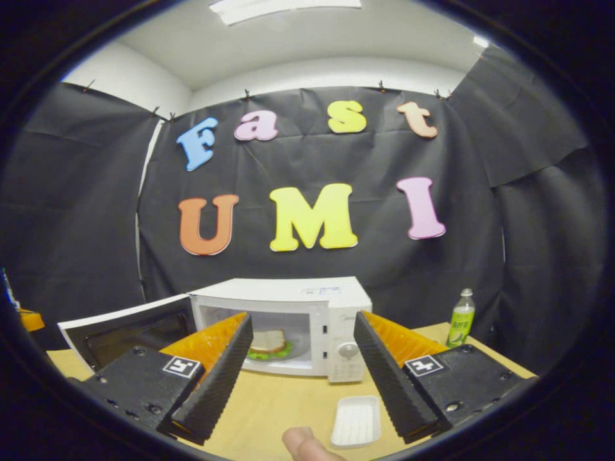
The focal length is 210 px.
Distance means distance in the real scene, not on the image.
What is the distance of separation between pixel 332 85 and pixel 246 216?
3.380 ft

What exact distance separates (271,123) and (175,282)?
100.0 centimetres

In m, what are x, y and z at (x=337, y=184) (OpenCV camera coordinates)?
(0.128, -0.223, 0.844)

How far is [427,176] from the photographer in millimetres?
780

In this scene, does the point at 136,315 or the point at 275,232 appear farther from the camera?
the point at 275,232

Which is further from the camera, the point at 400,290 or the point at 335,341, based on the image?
the point at 400,290

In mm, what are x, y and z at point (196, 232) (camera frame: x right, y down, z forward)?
(-493, 9, 825)

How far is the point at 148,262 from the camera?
31.61 inches

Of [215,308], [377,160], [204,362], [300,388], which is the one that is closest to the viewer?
[204,362]

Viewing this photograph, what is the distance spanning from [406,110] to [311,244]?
3.154 ft

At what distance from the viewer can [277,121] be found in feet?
2.950

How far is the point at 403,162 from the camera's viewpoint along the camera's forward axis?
812 mm

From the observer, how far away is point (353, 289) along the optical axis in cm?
45.7

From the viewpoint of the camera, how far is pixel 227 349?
8.3cm

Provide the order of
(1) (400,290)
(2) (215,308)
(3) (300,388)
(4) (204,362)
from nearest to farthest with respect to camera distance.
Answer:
(4) (204,362), (3) (300,388), (2) (215,308), (1) (400,290)

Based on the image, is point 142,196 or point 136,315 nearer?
point 136,315

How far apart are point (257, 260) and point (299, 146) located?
0.602 m

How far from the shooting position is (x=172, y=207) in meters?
0.851

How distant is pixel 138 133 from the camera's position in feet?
2.545

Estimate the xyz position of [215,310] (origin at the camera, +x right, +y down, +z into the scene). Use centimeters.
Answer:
(-21.4, 21.5, 41.4)

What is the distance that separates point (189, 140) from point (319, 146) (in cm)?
72.9

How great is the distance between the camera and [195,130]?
920mm

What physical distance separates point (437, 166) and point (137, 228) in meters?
1.548
